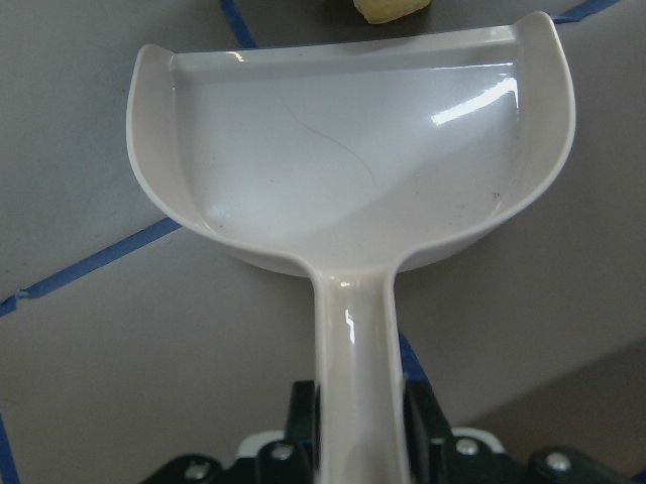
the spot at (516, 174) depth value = 25 centimeters
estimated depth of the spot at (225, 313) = 27 centimeters
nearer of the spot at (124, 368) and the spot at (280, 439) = the spot at (280, 439)
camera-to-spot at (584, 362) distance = 24 centimeters
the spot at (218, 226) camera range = 26 centimeters
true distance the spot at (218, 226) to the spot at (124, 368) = 10 centimeters
